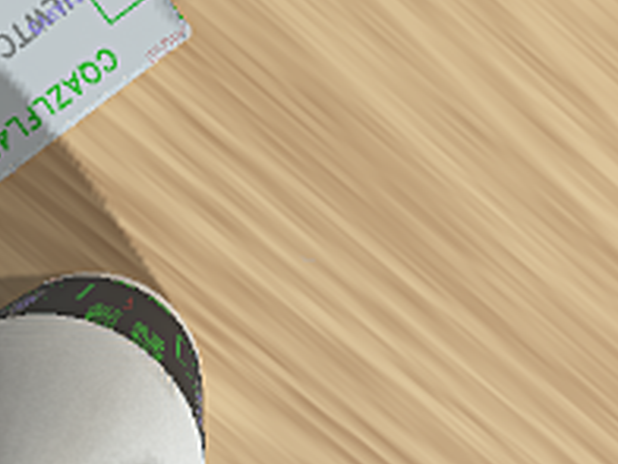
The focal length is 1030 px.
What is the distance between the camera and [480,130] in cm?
31.7

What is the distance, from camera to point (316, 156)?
0.312 metres

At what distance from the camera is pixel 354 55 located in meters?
0.312

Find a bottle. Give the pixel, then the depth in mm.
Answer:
(48, 443), 163 mm

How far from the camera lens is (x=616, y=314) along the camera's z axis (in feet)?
1.064

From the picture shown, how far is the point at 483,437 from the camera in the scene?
1.055 feet

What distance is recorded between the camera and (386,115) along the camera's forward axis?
0.314 meters
